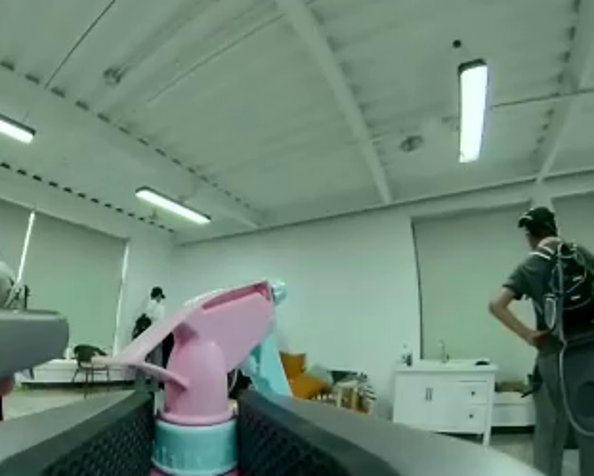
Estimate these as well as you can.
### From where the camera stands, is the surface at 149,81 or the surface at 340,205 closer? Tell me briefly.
That's the surface at 149,81.

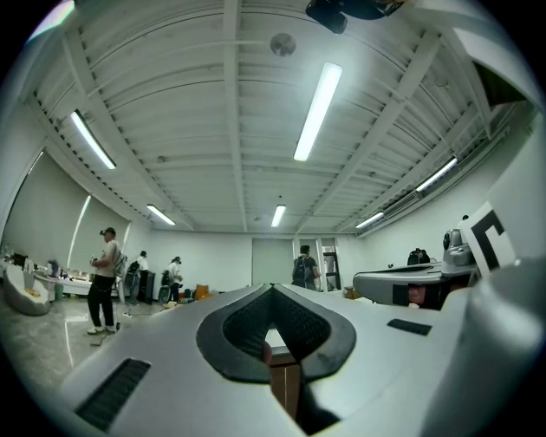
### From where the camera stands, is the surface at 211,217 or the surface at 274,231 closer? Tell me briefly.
That's the surface at 211,217.

